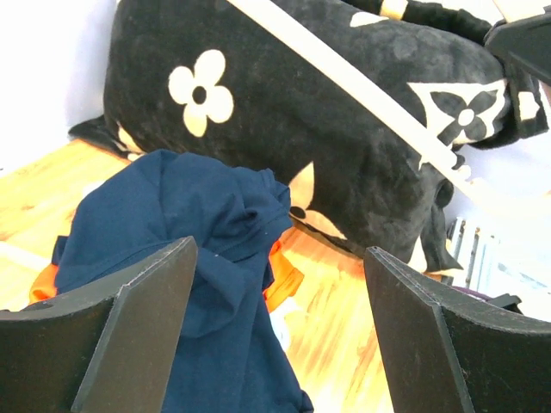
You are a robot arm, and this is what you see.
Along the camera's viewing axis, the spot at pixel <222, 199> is 30.4 centimetres out.
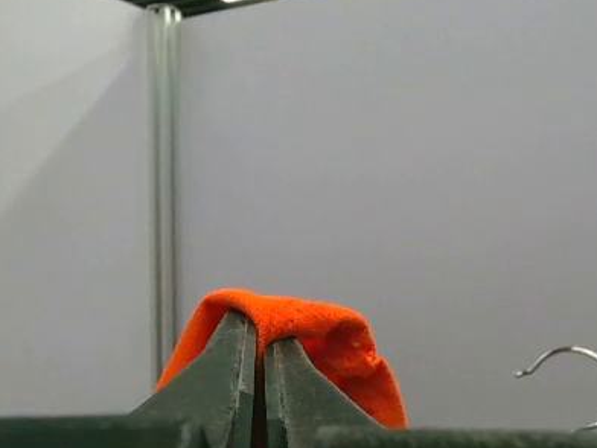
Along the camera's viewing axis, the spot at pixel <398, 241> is 66.9 centimetres out.
